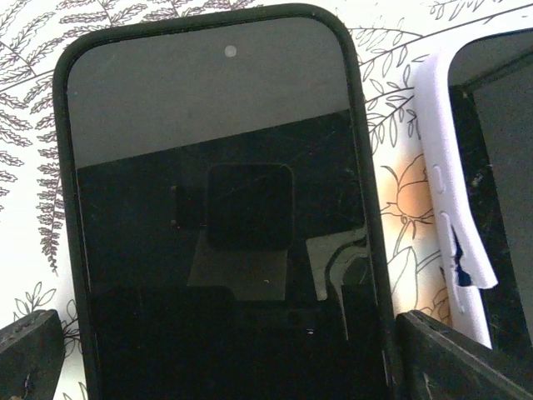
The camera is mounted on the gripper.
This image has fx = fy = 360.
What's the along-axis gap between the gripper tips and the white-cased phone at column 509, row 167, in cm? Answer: 1.1
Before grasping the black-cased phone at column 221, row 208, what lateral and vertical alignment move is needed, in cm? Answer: 0.2 left / 3.2 up
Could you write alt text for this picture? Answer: A dark-cased phone lies face up between two gripper fingers on a leaf-patterned surface, with part of another device in a pale case at the right.
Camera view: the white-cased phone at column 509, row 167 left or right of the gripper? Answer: right
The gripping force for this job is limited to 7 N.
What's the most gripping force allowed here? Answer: The gripping force is limited to 7 N.
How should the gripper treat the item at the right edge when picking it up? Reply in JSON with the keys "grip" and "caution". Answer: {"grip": "hold it gently by its side edges", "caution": "avoid pulling on the torn part of the case or pressing on the screen"}
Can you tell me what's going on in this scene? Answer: A gripper is reaching over a phone-like device in a dark case, with one finger on either side of it. A second device in a damaged pale case sits partly in view on the right. Both rest on a white surface decorated with line drawings of leaves and plants, with some orange patches.
